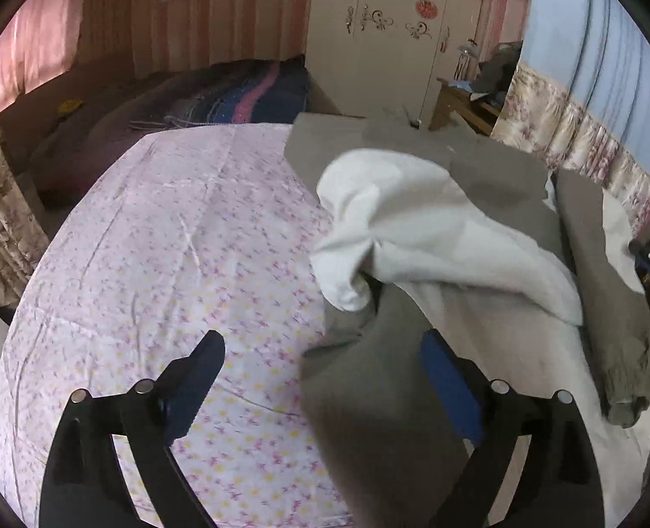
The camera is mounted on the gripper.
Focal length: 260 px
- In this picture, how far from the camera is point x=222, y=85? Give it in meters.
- ~1.265 meters
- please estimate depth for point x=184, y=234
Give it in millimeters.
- ~207 millimeters
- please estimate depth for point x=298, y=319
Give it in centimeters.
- ~17.2 centimeters
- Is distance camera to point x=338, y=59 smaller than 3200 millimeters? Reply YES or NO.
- YES
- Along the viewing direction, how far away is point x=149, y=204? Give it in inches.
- ~9.0 inches
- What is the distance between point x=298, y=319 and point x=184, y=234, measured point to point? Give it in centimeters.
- ~12.7 centimeters
